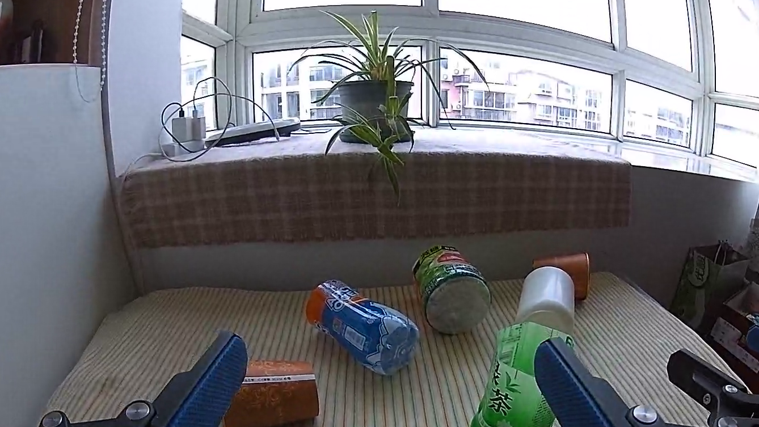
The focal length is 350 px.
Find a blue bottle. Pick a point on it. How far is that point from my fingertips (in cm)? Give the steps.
Where the fingertips would meet: at (384, 332), depth ~ 13.1 cm
Blue bottle: at (364, 334), depth ~ 33.5 cm
Ahead = object depth - fingertip depth = 33.5 - 13.1 = 20.4 cm
Right of the fingertips ~ -2.0 cm
Down from the fingertips ~ 5.7 cm
Straight-line distance = sqrt(ahead**2 + right**2 + down**2) = sqrt(20.4**2 + (-2.0)**2 + 5.7**2) = 21.3 cm
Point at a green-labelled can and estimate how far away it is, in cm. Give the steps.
Location: (451, 296)
Opposite edges: (420, 298), (484, 278)
Apparent span = sqrt((484 - 420)**2 + (298 - 278)**2) = 67 px
Real span ~ 7.9 cm
Depth = focal length * real span / apparent span = 350 * 7.9 / 67 = 41.3 cm
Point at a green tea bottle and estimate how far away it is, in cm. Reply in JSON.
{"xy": [515, 401], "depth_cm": 19.9}
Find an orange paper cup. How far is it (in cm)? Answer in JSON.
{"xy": [274, 398], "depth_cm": 25.5}
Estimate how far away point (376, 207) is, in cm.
54.0
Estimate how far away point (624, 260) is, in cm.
62.4
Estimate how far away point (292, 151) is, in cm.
54.9
